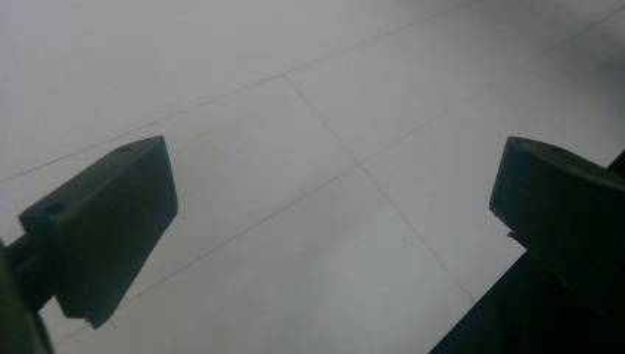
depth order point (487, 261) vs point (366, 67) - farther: point (366, 67)
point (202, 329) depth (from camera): 15.4 cm
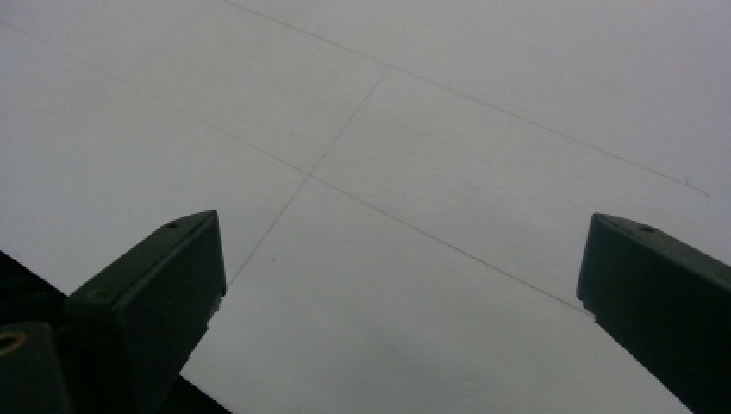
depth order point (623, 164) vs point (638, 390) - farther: point (623, 164)
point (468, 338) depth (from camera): 16.4 cm
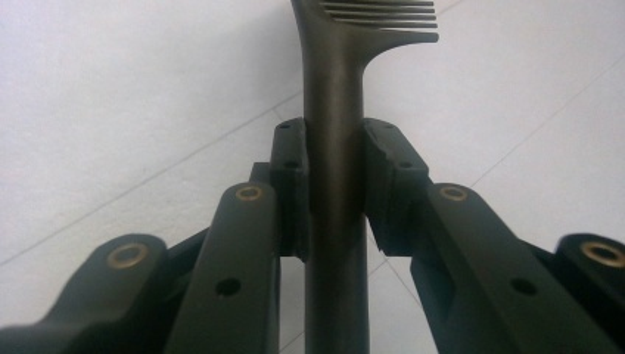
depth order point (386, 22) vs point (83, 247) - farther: point (83, 247)
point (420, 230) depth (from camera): 7.8 cm
